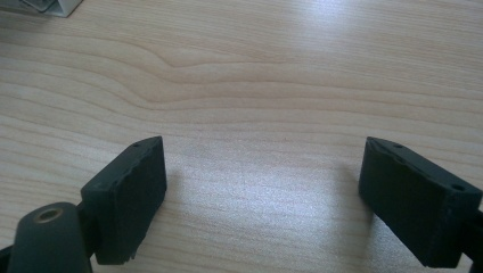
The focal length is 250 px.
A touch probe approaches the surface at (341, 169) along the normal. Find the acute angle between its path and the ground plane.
90 deg
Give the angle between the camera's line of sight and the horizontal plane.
63 deg
